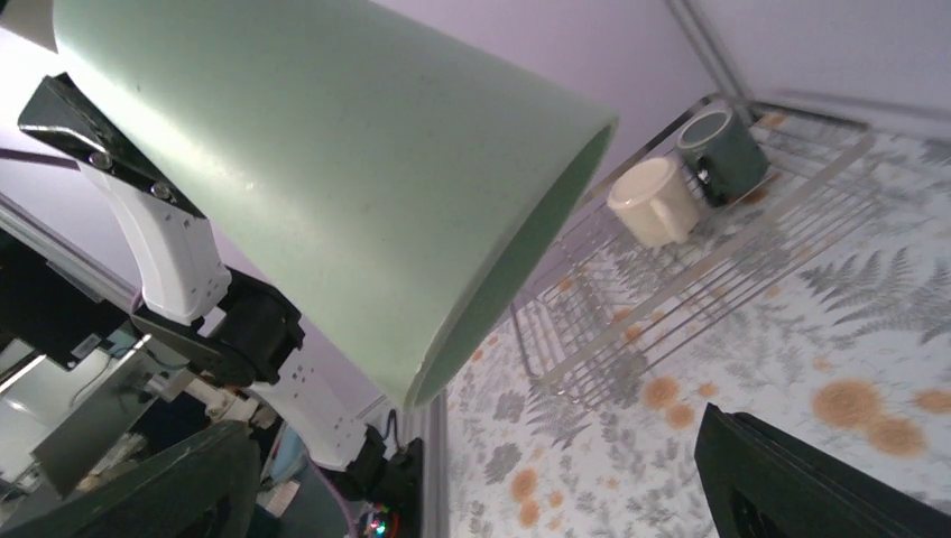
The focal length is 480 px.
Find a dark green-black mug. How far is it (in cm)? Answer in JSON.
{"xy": [718, 148], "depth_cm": 59.3}
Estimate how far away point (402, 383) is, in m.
0.091
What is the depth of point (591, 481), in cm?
51.2
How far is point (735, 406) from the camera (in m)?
0.457
